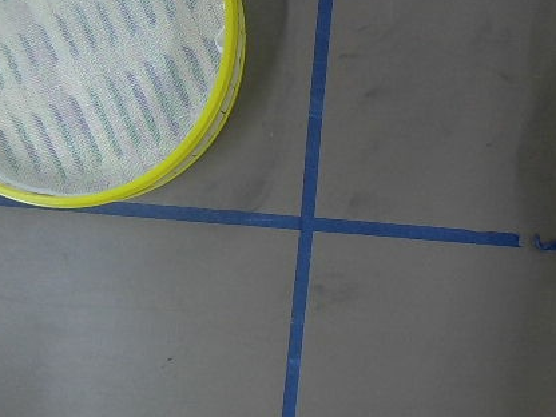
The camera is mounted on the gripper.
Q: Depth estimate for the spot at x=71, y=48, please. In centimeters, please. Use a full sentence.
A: In this image, the depth of the spot at x=71, y=48 is roughly 41 centimeters.
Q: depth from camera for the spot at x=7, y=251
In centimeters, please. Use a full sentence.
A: Relative to the camera, the spot at x=7, y=251 sits at a depth of 45 centimeters.
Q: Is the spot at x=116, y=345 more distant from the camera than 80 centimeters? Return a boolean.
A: False
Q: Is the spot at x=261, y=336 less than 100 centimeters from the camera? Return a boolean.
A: True
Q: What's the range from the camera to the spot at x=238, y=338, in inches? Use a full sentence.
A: From the lens, the spot at x=238, y=338 is about 18 inches away.
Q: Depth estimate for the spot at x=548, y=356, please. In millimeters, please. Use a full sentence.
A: Relative to the camera, the spot at x=548, y=356 sits at a depth of 455 millimeters.
